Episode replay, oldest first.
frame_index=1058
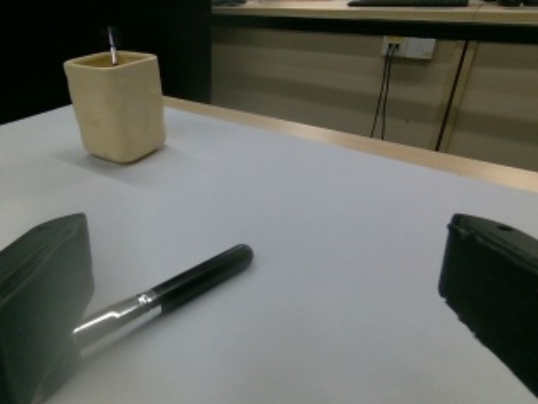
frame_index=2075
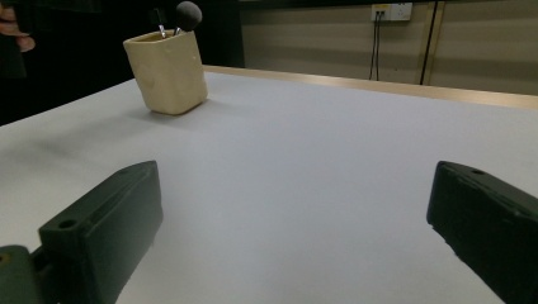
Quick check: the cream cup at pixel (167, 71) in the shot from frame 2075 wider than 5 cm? Yep.
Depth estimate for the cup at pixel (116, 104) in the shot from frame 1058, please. 38.0 cm.
